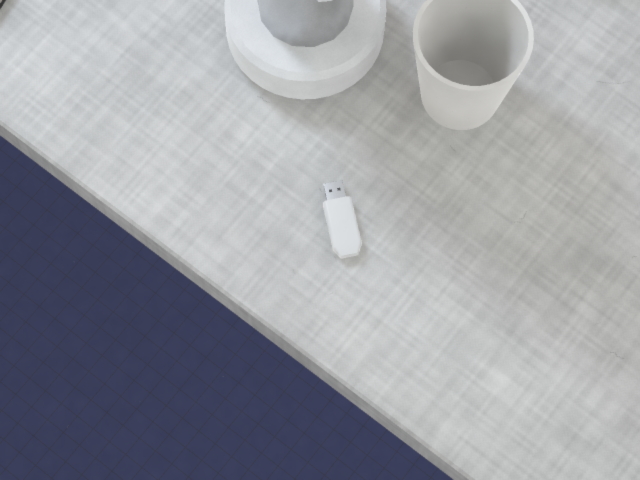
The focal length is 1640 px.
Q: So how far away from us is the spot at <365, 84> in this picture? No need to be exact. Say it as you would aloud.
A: Forty-one inches.
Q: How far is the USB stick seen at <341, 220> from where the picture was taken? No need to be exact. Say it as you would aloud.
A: Thirty-nine inches.
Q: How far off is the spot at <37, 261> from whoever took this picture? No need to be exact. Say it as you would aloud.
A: Seventy-six inches.
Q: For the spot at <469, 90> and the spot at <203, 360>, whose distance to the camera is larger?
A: The spot at <203, 360>.
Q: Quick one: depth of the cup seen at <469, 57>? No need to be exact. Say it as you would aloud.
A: Forty-one inches.
